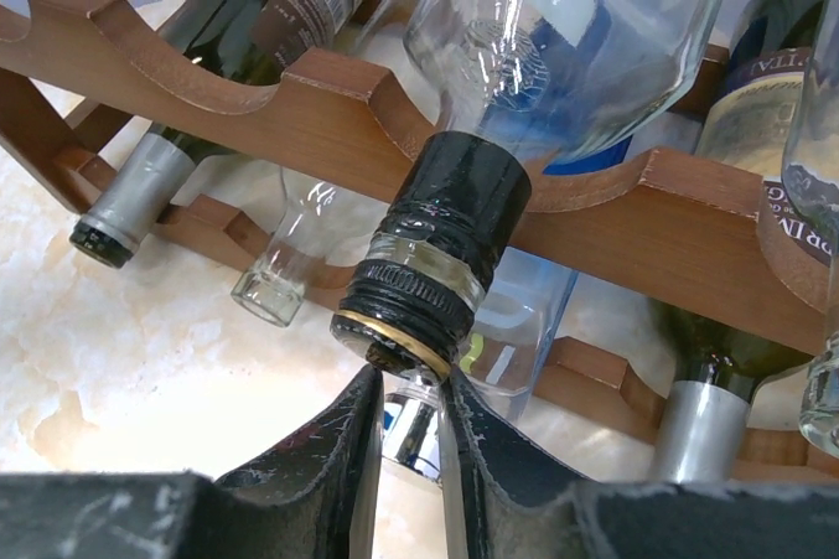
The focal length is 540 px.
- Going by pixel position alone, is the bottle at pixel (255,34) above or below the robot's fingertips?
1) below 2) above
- 2
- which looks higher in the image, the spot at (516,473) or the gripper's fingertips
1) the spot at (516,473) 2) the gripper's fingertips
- 2
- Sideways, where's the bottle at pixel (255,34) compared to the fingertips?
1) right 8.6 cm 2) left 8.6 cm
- 2
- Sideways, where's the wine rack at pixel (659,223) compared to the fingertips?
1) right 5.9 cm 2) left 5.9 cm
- 1
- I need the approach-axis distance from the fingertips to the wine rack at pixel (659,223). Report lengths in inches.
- 0.5 in
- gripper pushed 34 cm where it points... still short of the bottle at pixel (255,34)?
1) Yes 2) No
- 2
